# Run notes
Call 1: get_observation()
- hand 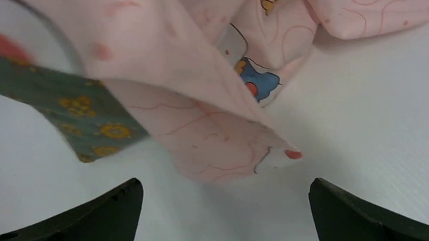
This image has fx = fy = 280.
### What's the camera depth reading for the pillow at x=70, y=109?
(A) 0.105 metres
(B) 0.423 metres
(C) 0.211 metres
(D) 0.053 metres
(C) 0.211 metres

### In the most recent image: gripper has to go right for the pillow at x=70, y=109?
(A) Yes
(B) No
(B) No

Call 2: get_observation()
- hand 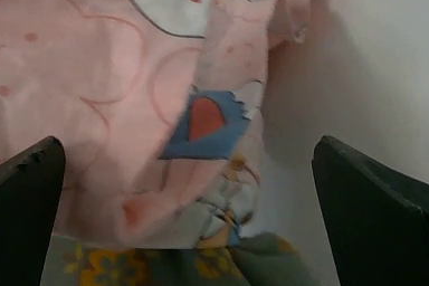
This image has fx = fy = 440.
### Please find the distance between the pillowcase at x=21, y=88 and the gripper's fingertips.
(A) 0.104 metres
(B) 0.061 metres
(B) 0.061 metres

